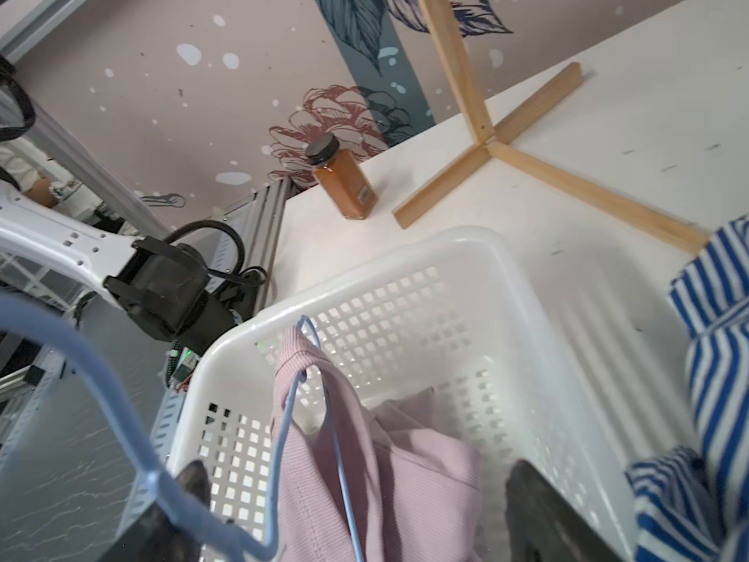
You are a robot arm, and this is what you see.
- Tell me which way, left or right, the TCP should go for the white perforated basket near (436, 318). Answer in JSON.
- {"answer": "right"}
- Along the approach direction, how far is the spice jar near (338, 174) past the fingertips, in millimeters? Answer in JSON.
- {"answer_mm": 411}
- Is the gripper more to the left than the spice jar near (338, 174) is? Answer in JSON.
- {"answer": false}
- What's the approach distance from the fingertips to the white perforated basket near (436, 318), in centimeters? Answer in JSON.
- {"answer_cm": 20}
